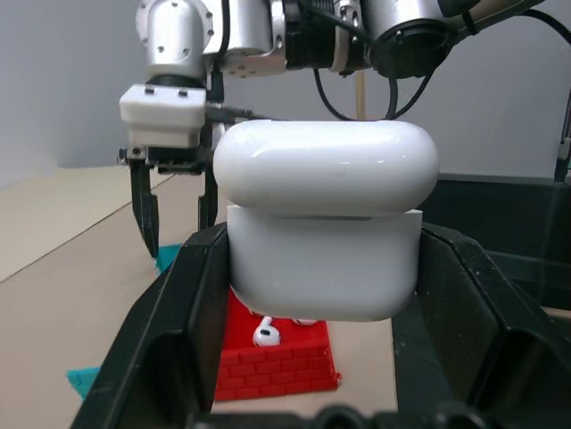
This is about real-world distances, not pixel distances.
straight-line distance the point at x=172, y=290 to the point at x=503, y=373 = 6 centimeters
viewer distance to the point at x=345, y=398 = 19 centimeters
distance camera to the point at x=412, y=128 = 7 centimeters
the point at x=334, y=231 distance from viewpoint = 8 centimeters
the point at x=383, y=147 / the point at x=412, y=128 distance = 1 centimeter
